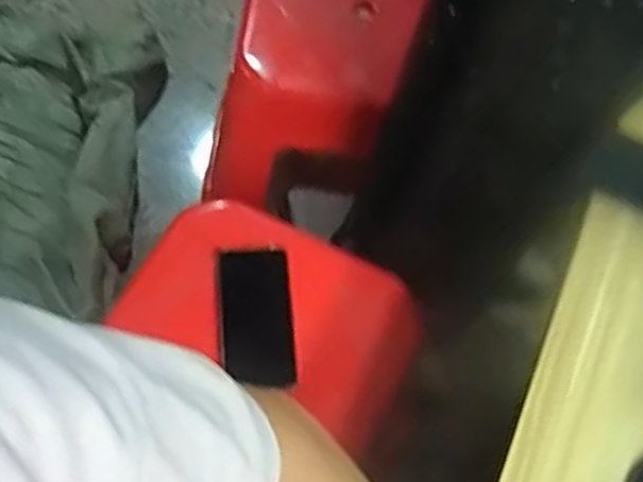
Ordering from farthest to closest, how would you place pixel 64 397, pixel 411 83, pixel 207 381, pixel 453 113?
pixel 411 83 > pixel 453 113 > pixel 207 381 > pixel 64 397

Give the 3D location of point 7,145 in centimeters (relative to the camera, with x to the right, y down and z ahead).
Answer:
(-56.9, -17.3, 144.4)

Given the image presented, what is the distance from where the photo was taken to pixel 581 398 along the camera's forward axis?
612mm

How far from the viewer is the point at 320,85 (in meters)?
1.033

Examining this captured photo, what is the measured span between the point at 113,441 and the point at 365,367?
56.0cm

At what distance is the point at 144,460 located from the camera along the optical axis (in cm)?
28.7

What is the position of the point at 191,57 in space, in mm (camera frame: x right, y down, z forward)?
(-281, -392, 1762)

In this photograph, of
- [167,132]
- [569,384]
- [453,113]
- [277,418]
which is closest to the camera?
[277,418]

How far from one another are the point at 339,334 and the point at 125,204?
0.728 meters

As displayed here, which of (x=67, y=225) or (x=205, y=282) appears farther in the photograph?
(x=67, y=225)

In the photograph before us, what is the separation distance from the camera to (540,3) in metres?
0.667

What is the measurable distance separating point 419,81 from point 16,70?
981 millimetres

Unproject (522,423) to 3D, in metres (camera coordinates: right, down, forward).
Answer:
(0.145, 0.133, 0.594)

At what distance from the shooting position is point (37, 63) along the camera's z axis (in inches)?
61.15

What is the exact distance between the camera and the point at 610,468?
22.98 inches

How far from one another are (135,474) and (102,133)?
3.867 feet

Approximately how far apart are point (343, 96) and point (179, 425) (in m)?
0.735

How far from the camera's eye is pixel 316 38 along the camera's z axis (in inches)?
41.60

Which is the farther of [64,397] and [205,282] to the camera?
[205,282]

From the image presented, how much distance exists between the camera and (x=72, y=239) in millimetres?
1371

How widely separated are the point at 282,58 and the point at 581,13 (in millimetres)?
468

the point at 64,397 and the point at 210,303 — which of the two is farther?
the point at 210,303

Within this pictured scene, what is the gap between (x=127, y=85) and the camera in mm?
1430
